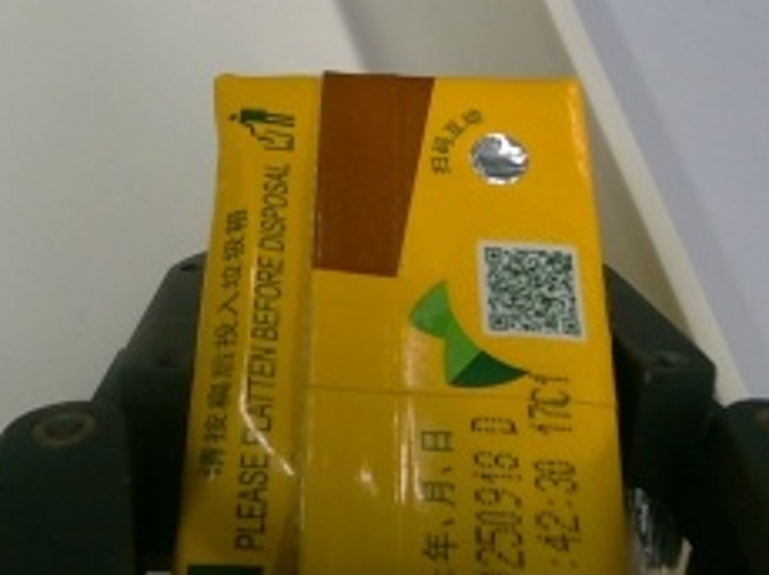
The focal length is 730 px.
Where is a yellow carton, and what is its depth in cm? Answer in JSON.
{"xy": [399, 539], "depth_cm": 6.8}
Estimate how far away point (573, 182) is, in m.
0.081
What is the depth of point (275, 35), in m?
0.210
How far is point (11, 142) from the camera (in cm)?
20.2
